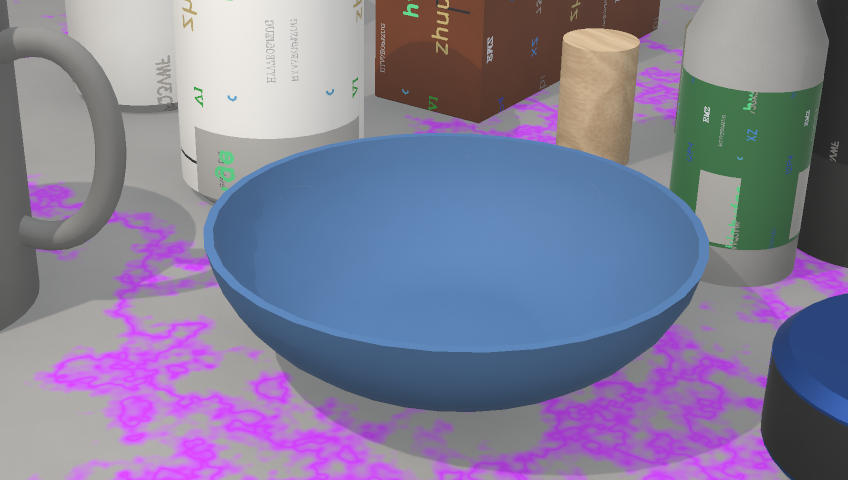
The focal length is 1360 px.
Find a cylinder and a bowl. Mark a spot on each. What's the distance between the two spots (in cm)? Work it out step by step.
Cylinder: pixel (598, 92), depth ≈ 57.0 cm
Bowl: pixel (455, 266), depth ≈ 48.8 cm
Gap across the image ≈ 9.5 cm
Depth gap = 57.0 - 48.8 = 8.2 cm
Straight-line distance = sqrt(gap across the image^2 + depth gap^2) = sqrt(9.5^2 + 8.2^2) = 12.5 cm
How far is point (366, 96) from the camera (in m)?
0.665
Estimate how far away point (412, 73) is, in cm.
64.6
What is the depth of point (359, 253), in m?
0.484
